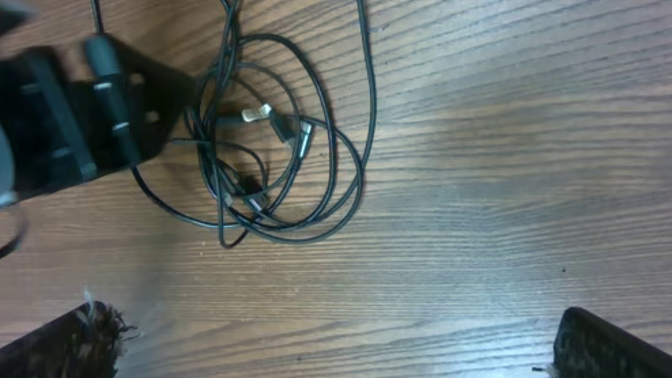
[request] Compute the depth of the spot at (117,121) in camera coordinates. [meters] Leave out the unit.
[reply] 0.220
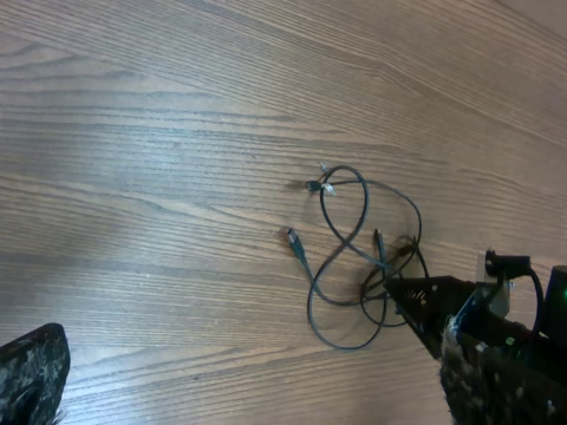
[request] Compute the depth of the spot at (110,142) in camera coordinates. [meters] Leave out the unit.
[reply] 0.369
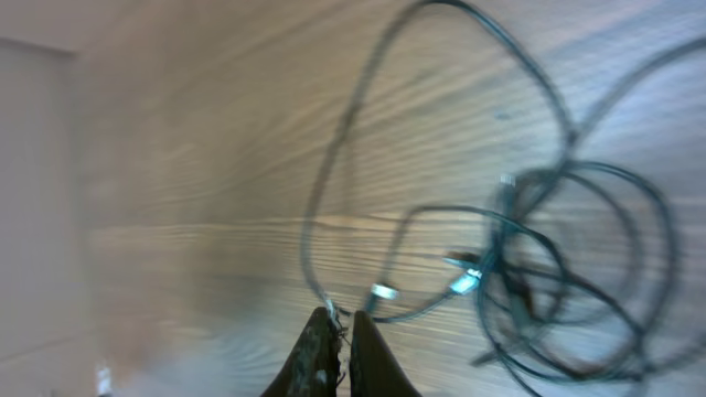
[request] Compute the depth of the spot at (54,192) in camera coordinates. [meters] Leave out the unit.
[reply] 0.770
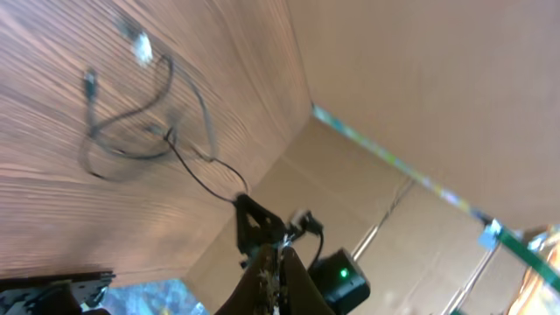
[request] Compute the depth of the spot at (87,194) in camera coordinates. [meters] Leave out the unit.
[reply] 0.509
